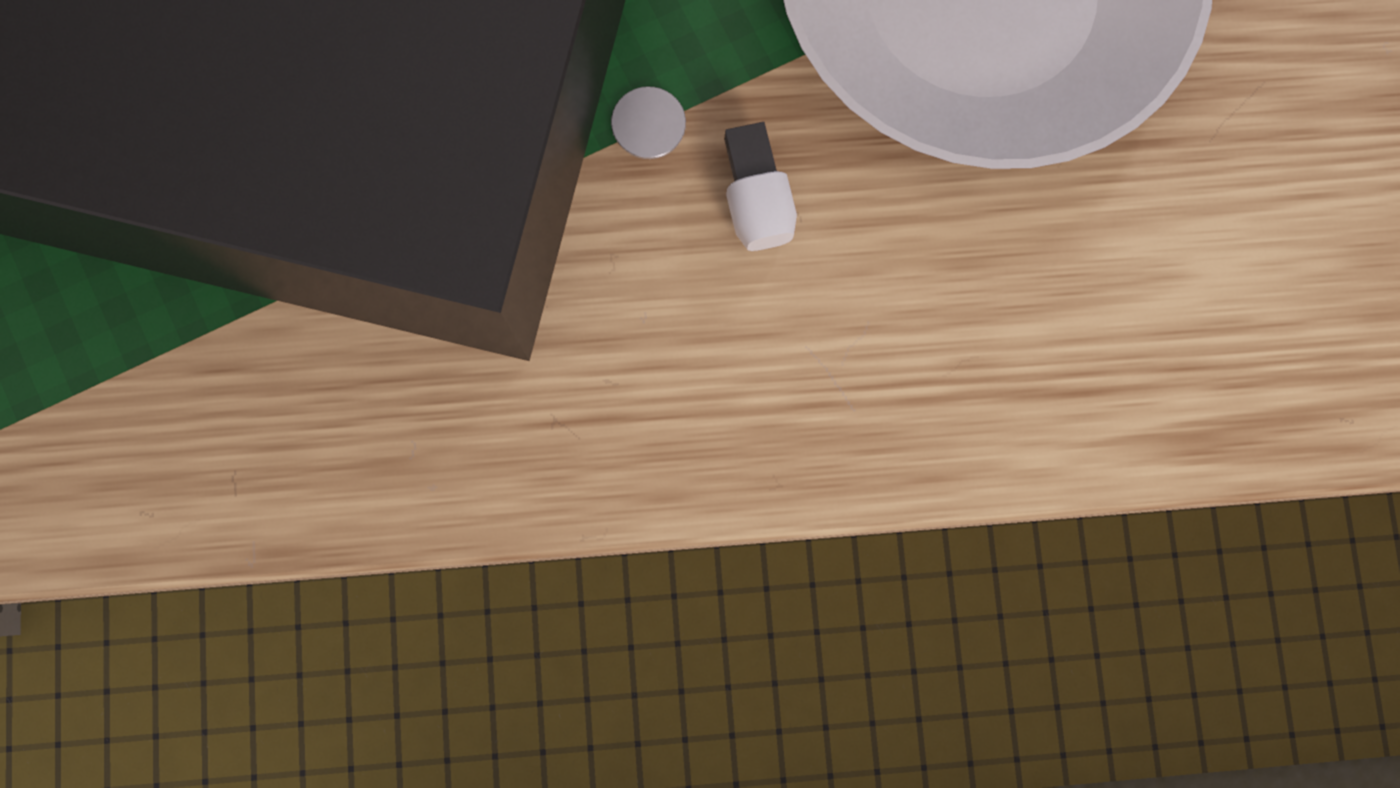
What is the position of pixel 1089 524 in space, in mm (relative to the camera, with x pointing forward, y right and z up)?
(1097, 353, -118)

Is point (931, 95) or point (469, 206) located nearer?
point (469, 206)

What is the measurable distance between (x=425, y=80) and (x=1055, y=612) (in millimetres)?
898

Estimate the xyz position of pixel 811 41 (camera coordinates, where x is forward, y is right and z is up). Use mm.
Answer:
(386, 36, 112)

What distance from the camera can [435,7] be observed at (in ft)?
1.084

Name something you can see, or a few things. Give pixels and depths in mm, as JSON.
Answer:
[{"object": "plug", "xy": [758, 190], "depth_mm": 381}]

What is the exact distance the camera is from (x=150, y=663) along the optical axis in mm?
1053

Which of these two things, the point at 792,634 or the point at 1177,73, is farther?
the point at 792,634

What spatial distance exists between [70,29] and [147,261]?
0.074m

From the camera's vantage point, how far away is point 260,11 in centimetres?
32.9

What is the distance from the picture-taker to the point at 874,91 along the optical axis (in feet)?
1.281

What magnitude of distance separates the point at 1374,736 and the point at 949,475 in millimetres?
906

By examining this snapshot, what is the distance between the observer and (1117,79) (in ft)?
1.300

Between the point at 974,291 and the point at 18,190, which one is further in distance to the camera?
the point at 974,291

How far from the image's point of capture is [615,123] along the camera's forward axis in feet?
1.314

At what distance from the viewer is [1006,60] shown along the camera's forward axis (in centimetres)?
40.6

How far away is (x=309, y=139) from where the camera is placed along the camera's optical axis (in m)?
0.324

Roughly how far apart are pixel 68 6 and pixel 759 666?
848 mm
